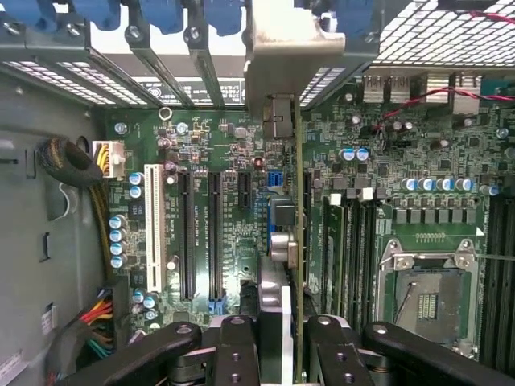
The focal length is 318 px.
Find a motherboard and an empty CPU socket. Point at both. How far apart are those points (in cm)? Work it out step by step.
Motherboard: pixel (233, 233), depth ≈ 22.3 cm
Empty CPU socket: pixel (426, 297), depth ≈ 23.3 cm
Gap in the image plane ≈ 15.1 cm
Depth gap = 23.3 − 22.3 = 1.0 cm
Straight-line distance = √(gap in the image plane² + depth gap²) = √(15.1² + 1.0²) = 15.1 cm
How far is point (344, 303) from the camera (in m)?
0.230
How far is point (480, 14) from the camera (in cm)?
11.5
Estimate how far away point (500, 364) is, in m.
0.238
